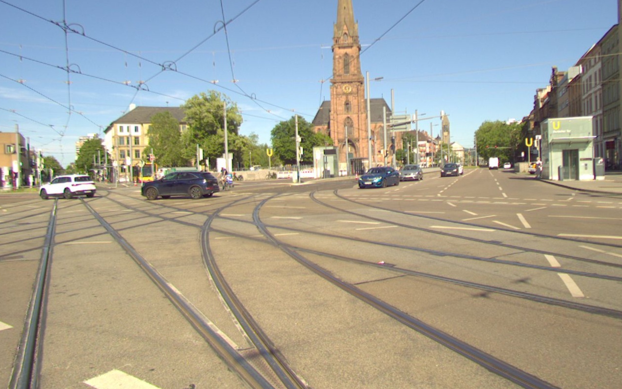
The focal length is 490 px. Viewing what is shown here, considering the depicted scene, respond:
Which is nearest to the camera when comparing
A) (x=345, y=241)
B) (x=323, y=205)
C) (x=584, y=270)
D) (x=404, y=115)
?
(x=584, y=270)

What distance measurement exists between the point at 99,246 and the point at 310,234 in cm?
490

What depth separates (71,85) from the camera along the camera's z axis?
21.3 meters

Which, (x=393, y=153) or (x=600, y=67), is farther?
(x=600, y=67)

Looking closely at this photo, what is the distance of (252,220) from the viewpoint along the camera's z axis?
16.4 meters

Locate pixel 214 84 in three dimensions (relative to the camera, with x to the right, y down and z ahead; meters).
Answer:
(-4.31, -4.81, 21.94)

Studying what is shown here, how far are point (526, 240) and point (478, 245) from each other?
1199mm

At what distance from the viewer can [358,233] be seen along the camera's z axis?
39.6 ft

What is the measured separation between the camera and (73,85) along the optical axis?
70.4 feet

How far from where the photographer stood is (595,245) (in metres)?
8.83

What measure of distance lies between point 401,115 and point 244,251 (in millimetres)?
38485

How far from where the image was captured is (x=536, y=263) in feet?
24.4

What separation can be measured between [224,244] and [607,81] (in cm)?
6594

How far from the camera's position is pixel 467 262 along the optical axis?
802 centimetres

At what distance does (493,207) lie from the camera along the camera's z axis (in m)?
17.6

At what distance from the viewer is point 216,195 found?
94.3 feet

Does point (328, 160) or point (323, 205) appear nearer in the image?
point (323, 205)

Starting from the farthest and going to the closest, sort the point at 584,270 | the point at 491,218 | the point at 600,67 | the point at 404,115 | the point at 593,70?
the point at 593,70 → the point at 600,67 → the point at 404,115 → the point at 491,218 → the point at 584,270

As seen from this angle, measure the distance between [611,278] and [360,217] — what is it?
389 inches

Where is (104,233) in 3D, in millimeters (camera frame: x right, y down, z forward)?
(-5730, 1048, 13954)

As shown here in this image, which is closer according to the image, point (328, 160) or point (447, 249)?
point (447, 249)

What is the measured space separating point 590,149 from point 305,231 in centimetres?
2794

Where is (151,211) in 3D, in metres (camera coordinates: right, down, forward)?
(-7.19, 0.71, 22.58)
